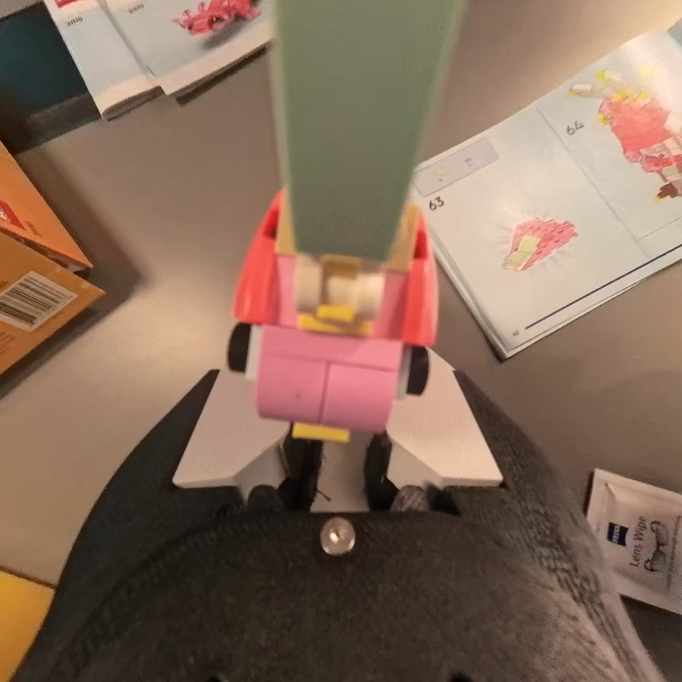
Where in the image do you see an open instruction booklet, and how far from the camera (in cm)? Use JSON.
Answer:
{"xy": [575, 221], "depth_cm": 16.9}

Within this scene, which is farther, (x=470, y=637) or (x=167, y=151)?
(x=167, y=151)

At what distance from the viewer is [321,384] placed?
0.054 meters

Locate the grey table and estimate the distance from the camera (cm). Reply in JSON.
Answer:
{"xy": [155, 228], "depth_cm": 18.4}

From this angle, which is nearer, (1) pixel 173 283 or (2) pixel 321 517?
(2) pixel 321 517

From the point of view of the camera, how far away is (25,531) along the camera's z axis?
0.162m

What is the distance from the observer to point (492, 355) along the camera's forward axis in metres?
0.163

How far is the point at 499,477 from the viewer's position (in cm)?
6.4

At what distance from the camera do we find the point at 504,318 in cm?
16.4

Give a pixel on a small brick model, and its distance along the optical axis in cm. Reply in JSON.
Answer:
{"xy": [334, 339], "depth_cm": 5.4}

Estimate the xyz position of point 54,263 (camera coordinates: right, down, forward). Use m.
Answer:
(-0.148, -0.040, 0.147)

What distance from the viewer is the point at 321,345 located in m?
0.054

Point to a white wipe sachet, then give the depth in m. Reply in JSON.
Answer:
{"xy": [642, 546], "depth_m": 0.144}

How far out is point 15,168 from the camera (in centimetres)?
18.2

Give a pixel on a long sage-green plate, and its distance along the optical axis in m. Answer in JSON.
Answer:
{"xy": [354, 122], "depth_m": 0.035}

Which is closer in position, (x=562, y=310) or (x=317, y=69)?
(x=317, y=69)

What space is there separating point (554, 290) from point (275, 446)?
17.7 centimetres

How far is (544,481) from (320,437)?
0.050 meters

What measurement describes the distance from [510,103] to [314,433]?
0.240m

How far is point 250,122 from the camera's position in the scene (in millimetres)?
191

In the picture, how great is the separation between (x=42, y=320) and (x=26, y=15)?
0.801 feet

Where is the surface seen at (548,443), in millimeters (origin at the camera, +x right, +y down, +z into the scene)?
(113, 56, 155)
